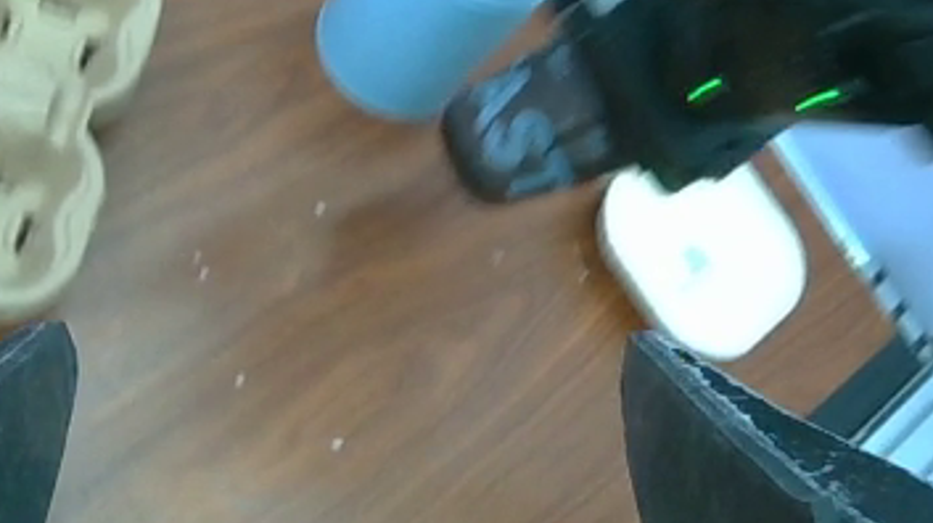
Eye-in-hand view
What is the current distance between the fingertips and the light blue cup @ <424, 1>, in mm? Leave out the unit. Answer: 444
